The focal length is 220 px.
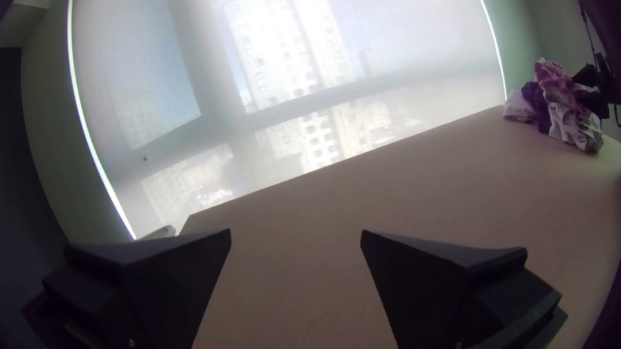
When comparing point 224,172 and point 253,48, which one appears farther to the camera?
point 224,172

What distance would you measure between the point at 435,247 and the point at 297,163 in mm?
649

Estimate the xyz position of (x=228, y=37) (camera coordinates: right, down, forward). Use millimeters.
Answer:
(-196, -419, 546)

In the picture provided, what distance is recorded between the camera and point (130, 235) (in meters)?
0.704

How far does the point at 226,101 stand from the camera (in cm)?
61.2

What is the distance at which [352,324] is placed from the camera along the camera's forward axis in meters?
0.165

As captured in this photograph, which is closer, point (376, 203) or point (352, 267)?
point (352, 267)

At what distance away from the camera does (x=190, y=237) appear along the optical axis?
0.252 ft

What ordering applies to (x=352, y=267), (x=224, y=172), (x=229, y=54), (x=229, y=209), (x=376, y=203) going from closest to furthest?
(x=352, y=267), (x=376, y=203), (x=229, y=209), (x=229, y=54), (x=224, y=172)

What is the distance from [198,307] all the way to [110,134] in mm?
813

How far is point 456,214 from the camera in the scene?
23.8 cm

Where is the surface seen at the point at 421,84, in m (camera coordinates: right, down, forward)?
(0.460, -0.344, 0.665)

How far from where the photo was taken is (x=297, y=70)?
2.003 ft

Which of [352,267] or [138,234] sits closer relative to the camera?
[352,267]

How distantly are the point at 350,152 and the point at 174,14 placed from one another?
2.456ft

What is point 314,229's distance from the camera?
32.0 cm

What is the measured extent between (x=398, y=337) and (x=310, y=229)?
256mm

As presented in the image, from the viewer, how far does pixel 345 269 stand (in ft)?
0.760

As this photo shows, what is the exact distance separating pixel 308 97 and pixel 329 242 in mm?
486

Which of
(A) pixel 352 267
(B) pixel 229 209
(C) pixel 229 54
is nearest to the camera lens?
(A) pixel 352 267

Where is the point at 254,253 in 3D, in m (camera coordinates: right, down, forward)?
(-0.058, 0.108, 0.307)

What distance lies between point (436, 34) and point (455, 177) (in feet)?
2.271

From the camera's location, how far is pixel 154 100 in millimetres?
570
